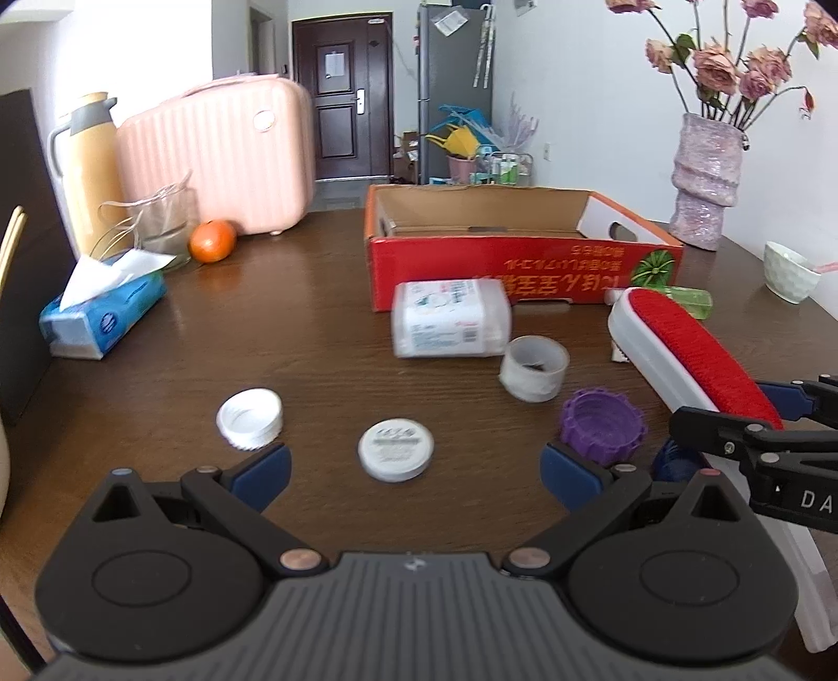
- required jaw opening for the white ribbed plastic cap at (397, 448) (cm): 4
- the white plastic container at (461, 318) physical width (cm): 8
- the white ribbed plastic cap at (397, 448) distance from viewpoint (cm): 21
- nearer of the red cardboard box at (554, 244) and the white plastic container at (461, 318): white plastic container
